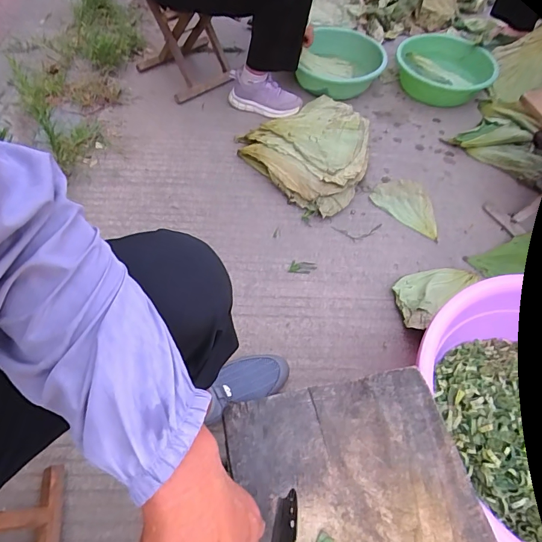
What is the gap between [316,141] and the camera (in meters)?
1.171

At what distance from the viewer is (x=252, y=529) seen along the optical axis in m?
0.314

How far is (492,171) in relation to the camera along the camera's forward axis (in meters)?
1.217

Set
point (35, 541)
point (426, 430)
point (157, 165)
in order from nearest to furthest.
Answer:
point (426, 430) < point (35, 541) < point (157, 165)

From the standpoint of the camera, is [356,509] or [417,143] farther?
[417,143]

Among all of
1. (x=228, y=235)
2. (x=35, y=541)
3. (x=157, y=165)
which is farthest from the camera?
(x=157, y=165)

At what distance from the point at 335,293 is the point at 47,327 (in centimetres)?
76.4

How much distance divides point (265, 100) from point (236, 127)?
12.6 cm

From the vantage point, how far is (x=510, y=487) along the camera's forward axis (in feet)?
2.231

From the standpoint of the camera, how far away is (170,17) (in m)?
1.169

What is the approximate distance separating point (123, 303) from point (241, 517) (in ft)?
0.608

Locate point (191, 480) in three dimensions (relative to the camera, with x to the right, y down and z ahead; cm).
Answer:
(-5.4, 14.3, 27.3)

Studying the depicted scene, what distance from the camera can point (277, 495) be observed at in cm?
47.8

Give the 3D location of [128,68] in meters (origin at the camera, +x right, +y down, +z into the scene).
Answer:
(-0.517, -0.734, 1.458)

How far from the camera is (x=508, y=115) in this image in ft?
4.125

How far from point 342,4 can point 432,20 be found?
386 mm

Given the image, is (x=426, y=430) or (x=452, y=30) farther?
(x=452, y=30)

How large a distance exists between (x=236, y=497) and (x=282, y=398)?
0.237m

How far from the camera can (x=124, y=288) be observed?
298mm

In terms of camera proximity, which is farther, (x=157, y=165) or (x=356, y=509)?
(x=157, y=165)

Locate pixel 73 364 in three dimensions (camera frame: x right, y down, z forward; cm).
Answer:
(-13.5, 6.4, 27.3)

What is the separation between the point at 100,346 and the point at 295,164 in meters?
0.958

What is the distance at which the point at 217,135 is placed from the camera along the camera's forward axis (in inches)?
50.62
